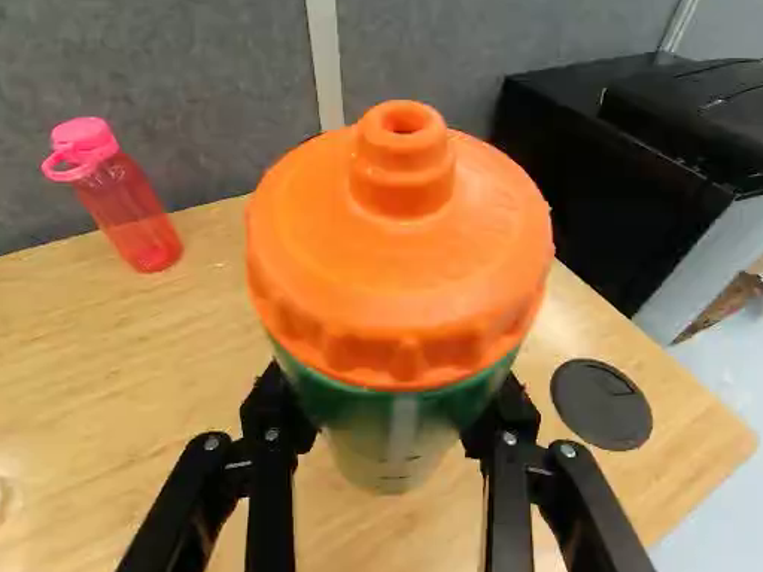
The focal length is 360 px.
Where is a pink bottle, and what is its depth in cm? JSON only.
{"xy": [85, 160], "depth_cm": 33.8}
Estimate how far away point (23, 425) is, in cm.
31.7
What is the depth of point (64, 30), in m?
0.368
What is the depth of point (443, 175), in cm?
6.2
